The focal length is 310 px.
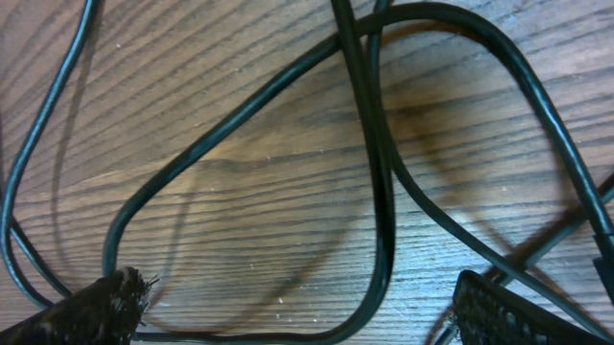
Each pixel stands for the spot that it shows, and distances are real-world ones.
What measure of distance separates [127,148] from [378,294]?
143mm

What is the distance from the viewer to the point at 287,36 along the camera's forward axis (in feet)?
0.40

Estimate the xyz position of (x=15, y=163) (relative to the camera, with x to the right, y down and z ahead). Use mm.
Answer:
(-168, -4, 179)

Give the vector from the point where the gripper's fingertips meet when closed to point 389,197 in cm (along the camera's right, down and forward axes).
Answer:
(3.4, -2.4, 3.0)

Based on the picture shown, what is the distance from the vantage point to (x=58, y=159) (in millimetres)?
177

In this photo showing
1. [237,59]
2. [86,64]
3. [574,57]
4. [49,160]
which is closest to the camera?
[574,57]

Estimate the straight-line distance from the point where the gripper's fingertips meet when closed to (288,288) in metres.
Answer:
0.07

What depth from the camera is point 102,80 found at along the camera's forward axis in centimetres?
15.2

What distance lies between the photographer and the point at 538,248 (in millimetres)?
115

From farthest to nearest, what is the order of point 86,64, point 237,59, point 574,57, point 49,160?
point 49,160 → point 86,64 → point 237,59 → point 574,57

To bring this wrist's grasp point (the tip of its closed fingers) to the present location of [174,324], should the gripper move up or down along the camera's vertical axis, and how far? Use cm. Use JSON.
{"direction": "down", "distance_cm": 6.0}

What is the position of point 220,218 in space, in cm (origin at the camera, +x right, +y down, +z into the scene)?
(-4.2, 2.4, 15.6)

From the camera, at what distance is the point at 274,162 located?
138 mm

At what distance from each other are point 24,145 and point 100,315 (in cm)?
15.7

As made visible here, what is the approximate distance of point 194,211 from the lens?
159mm

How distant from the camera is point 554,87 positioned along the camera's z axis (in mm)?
101

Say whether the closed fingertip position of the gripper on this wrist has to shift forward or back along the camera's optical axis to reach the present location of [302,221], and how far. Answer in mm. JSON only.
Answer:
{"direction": "forward", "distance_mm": 48}

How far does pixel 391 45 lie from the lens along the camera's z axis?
4.35 inches

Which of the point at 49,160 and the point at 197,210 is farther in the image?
the point at 49,160

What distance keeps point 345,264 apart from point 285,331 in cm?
5.7

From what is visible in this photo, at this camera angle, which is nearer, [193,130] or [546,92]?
[546,92]

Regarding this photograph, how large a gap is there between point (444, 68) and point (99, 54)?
0.503 ft

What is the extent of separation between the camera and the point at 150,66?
0.14 meters

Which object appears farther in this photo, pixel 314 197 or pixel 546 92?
pixel 314 197

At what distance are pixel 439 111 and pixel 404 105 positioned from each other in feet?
0.04

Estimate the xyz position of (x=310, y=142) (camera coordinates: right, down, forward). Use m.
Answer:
(0.003, -0.012, 0.130)

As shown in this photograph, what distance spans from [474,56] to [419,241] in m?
0.07
